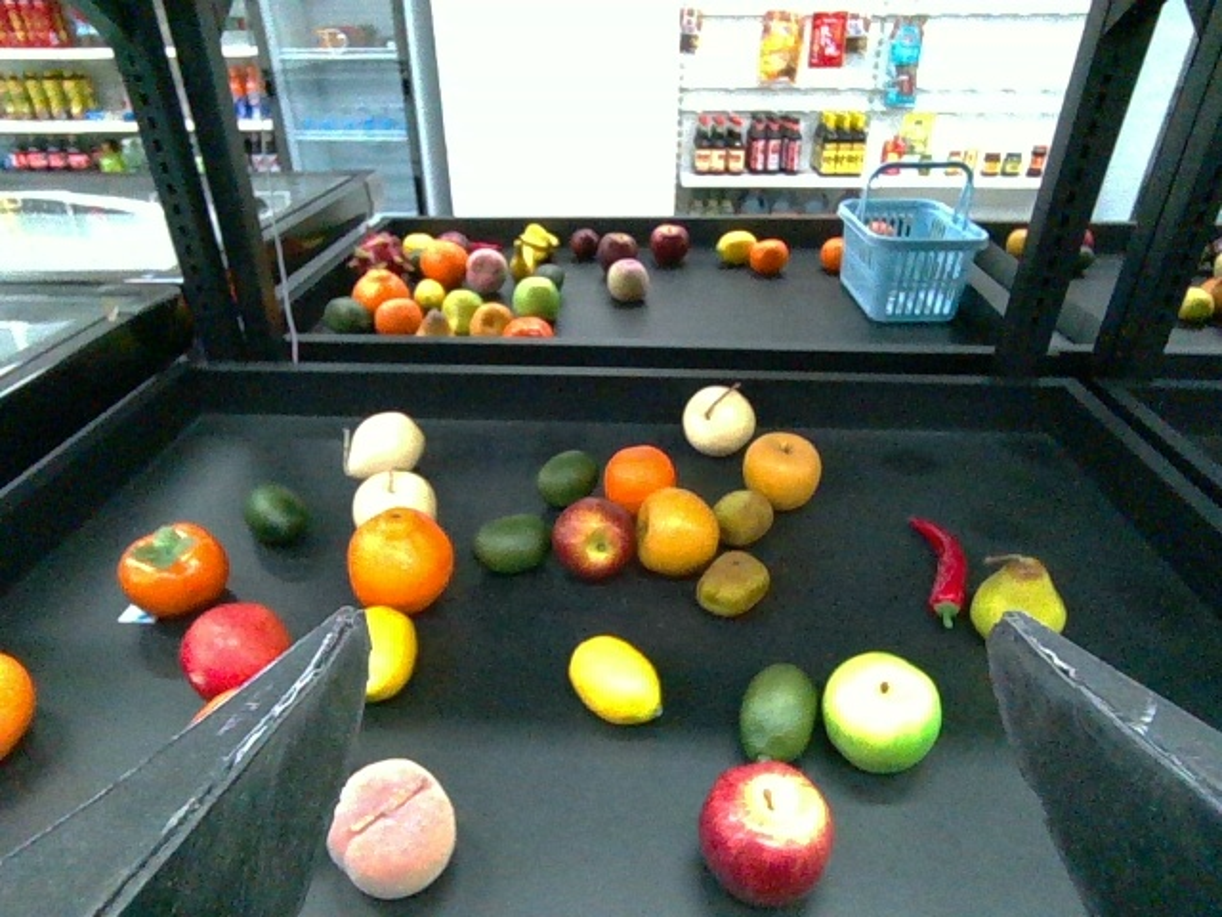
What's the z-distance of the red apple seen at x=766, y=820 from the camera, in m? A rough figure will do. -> Estimated at 0.47 metres.
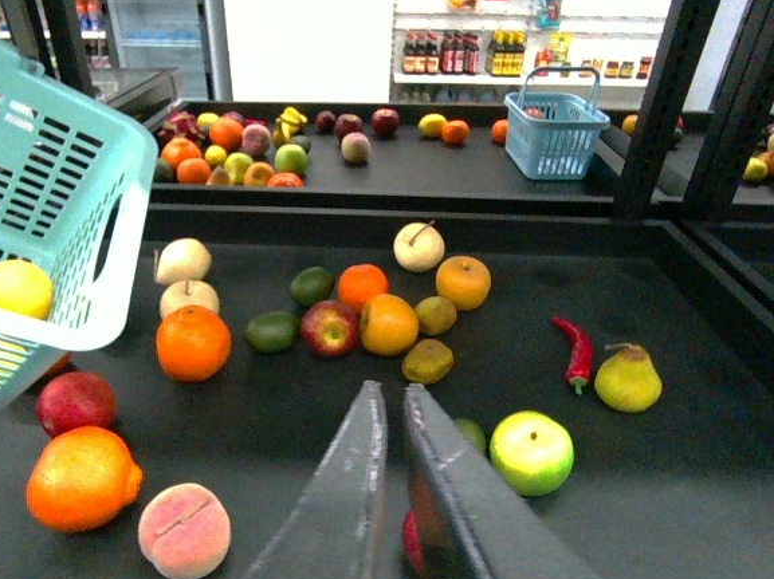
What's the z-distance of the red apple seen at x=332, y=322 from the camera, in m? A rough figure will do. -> Estimated at 0.74 metres.
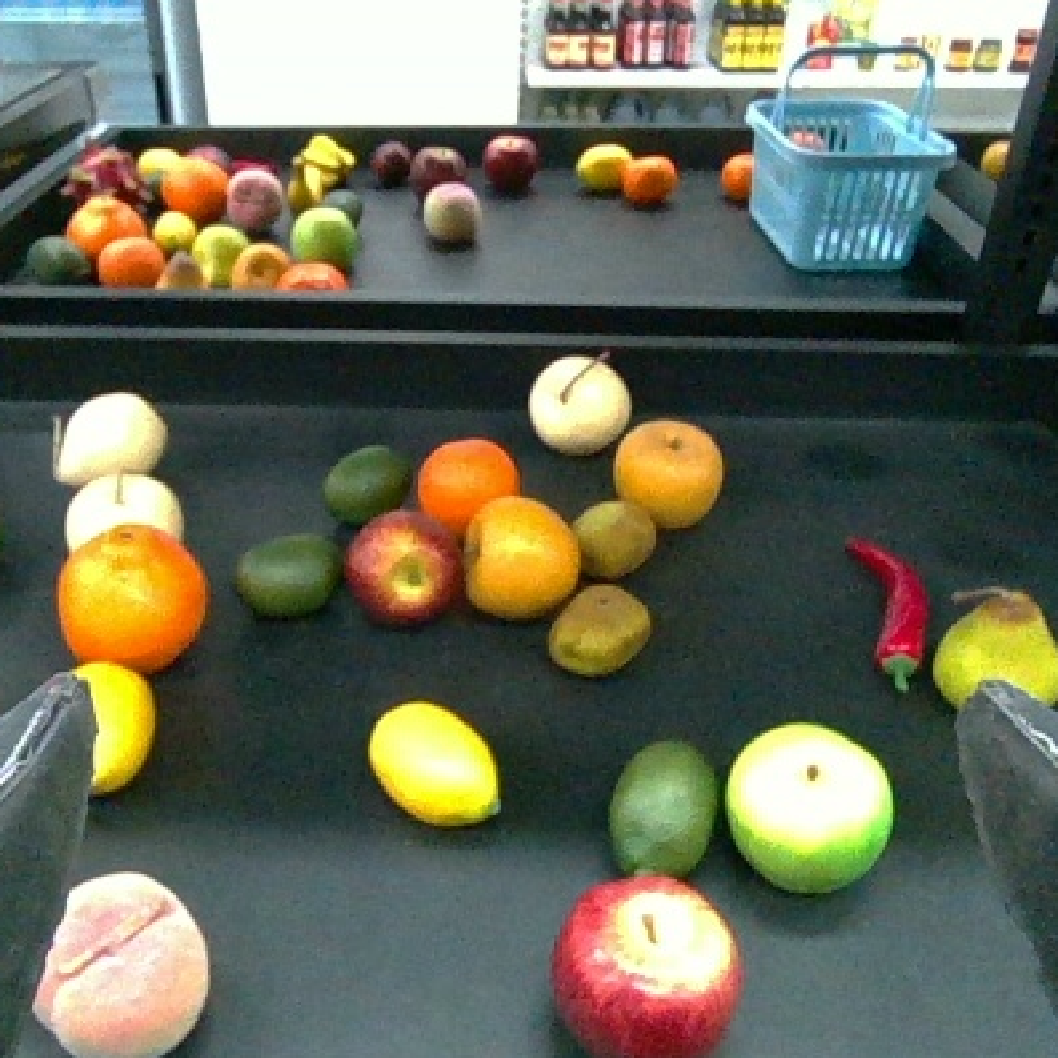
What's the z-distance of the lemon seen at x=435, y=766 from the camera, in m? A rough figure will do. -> Estimated at 0.60 metres.
